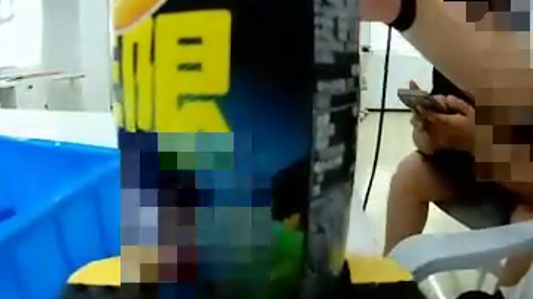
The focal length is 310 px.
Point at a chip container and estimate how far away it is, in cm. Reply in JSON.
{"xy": [234, 88], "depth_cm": 5.7}
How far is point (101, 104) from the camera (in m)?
4.103
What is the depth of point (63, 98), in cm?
334.9
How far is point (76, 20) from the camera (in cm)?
360.6
